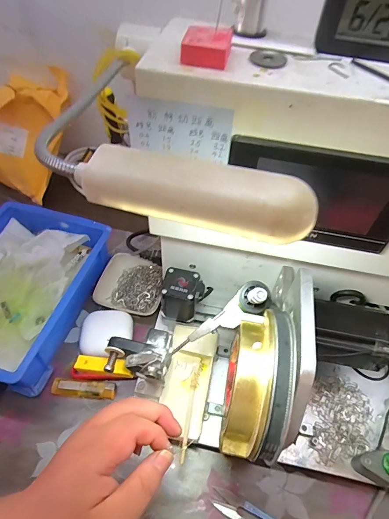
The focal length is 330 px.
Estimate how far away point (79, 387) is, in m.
0.405
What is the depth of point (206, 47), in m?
0.206
